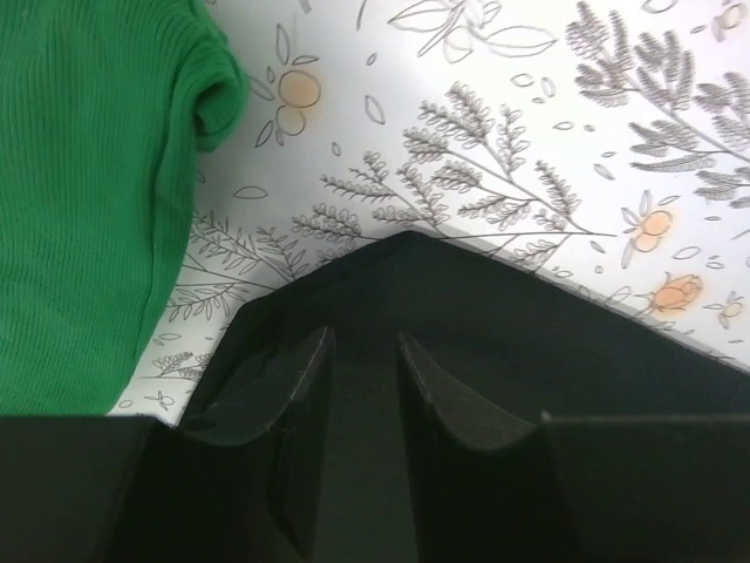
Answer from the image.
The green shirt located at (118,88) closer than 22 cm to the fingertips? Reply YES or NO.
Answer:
YES.
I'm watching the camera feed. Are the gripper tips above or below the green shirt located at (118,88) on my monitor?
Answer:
Below.
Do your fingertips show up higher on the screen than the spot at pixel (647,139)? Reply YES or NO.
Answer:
NO.
